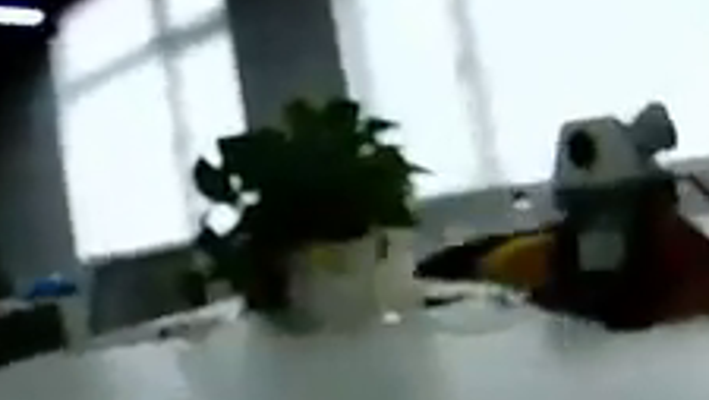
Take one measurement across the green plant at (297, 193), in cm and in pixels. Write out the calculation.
True size ≈ 35.1 cm
Endpoints: (201, 253), (386, 139)
Size in the image = √((386 − 201)² + (253 − 139)²) = 217 px
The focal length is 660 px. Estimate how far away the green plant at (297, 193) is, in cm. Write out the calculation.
Distance from the camera = focal length × true size ÷ size in the image = 660 × 35.1 ÷ 217 = 106.8 cm
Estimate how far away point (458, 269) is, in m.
0.356
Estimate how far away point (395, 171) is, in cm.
104.7
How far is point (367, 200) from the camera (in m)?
1.053
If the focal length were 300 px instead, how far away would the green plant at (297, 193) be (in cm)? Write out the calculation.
Distance from the camera = focal length × true size ÷ size in the image = 300 × 35.1 ÷ 217 = 48.5 cm
